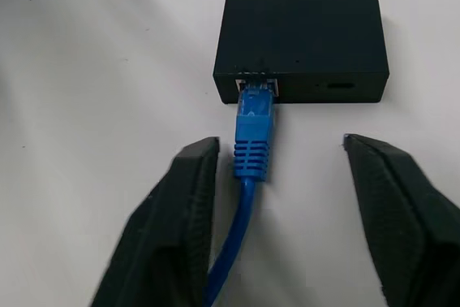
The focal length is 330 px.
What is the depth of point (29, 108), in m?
0.126
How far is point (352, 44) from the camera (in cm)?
10.2
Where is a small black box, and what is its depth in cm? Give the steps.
Pixel: (308, 34)
Endpoints: (219, 40), (383, 38)
Apparent span = √((383 - 219)² + (40 - 38)²) = 164 px
True span ≈ 5.3 cm
Depth = focal length · true span / apparent span = 330 · 5.3 / 164 = 10.7 cm
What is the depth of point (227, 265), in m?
0.086
